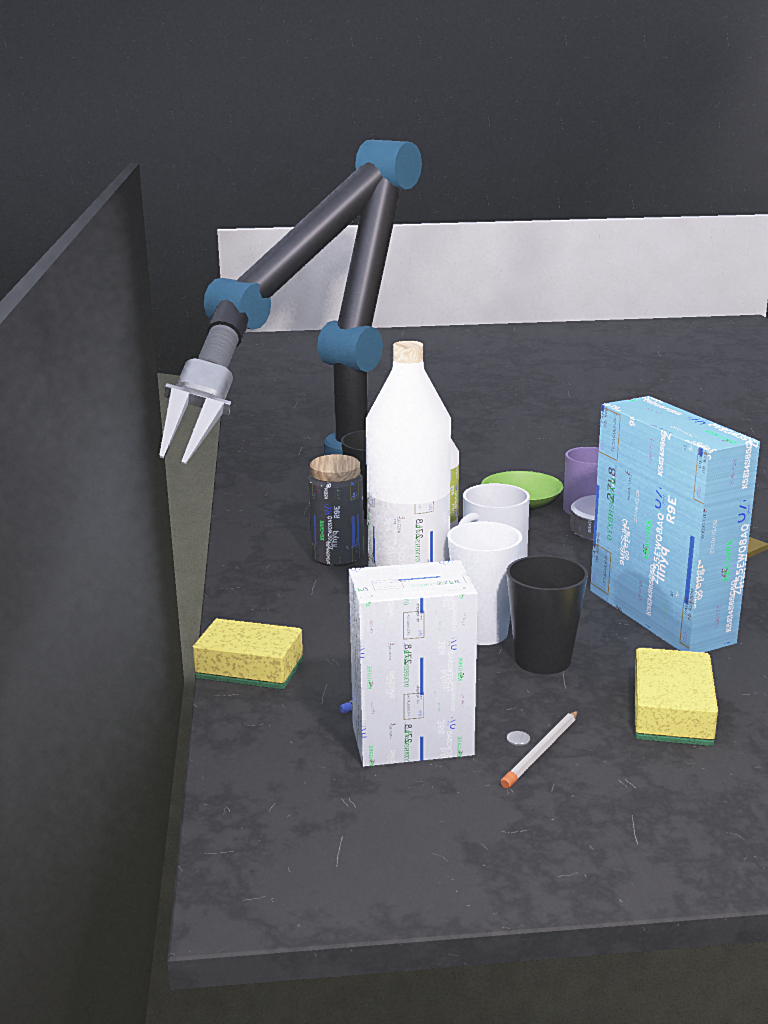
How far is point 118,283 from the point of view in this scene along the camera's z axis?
199.9cm

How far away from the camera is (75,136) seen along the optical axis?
16.989ft

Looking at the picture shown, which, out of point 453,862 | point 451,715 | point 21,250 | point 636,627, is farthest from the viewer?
point 21,250

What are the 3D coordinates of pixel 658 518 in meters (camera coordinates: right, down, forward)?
(0.285, 0.007, 1.231)

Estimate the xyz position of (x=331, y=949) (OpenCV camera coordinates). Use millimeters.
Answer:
(-38, 314, 850)

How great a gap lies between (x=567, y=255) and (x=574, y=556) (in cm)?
125.9

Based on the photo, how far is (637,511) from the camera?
126.2cm

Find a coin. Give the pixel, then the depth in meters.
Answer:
[518,738], 1.088 meters

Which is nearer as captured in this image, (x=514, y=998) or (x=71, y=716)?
(x=71, y=716)

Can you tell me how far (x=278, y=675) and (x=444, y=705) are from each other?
0.20 metres

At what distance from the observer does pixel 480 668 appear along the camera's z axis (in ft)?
3.97

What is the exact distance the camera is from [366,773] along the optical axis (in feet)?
3.42

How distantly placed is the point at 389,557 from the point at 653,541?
27.8cm

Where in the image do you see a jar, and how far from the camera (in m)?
(336,510), 1.408 m

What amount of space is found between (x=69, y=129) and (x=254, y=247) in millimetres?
3121

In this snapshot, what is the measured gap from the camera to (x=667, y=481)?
47.51 inches

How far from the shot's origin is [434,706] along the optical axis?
1.04 meters

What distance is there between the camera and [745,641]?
125.7 centimetres

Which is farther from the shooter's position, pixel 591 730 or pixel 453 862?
pixel 591 730
